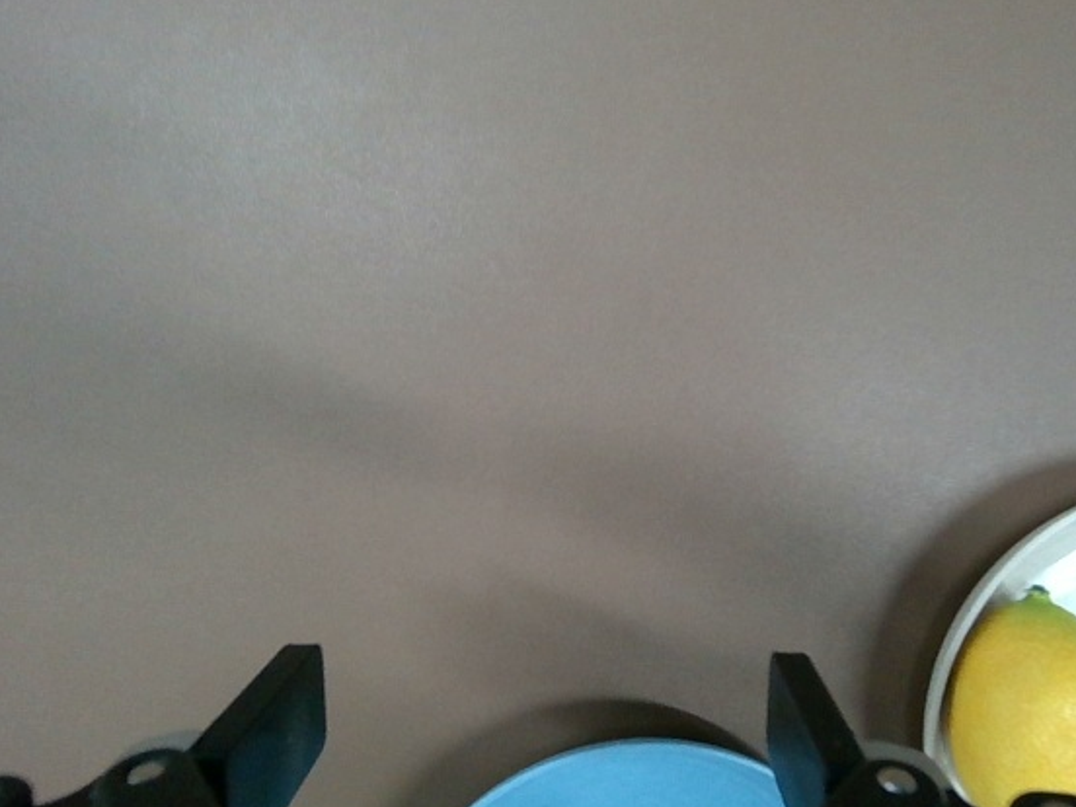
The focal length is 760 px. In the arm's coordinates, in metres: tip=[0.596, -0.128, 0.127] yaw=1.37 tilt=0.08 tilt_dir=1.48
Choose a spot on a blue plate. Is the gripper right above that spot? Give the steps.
Blue plate: pixel (620, 802)
Going straight down, the gripper lands at: (543, 537)
Gap right in the picture ≈ 0.028 m
Gap up in the picture ≈ -0.110 m
Picture right, in the arm's axes = (cos(yaw), sin(yaw)) = (cos(1.37), sin(1.37)) = (0.199, 0.980)
Picture up, in the arm's axes = (-sin(yaw), cos(yaw)) = (-0.980, 0.199)
Move = gap right * picture right + gap up * picture up = 0.028 * (0.199, 0.980) + (-0.110) * (-0.980, 0.199) = (0.113, 0.006) m
New position = tip + move = (0.596, -0.128) + (0.113, 0.006) = (0.709, -0.122) m
Length of the move = sqrt(0.113^2 + 0.006^2) = 0.113 m
Lined up (within 0.02 m)? 0.113 >= 0.02, so no
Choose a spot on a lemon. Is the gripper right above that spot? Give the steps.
Lemon: pixel (1045, 710)
Going straight down, the gripper lands at: (543, 537)
Gap right in the picture ≈ 0.169 m
Gap up in the picture ≈ -0.051 m
Picture right, in the arm's axes = (cos(yaw), sin(yaw)) = (cos(1.37), sin(1.37)) = (0.199, 0.980)
Picture up, in the arm's axes = (-sin(yaw), cos(yaw)) = (-0.980, 0.199)
Move = gap right * picture right + gap up * picture up = 0.169 * (0.199, 0.980) + (-0.051) * (-0.980, 0.199) = (0.084, 0.155) m
New position = tip + move = (0.596, -0.128) + (0.084, 0.155) = (0.680, 0.027) m
Length of the move = sqrt(0.084^2 + 0.155^2) = 0.176 m
Lined up (within 0.02 m)? 0.176 >= 0.02, so no
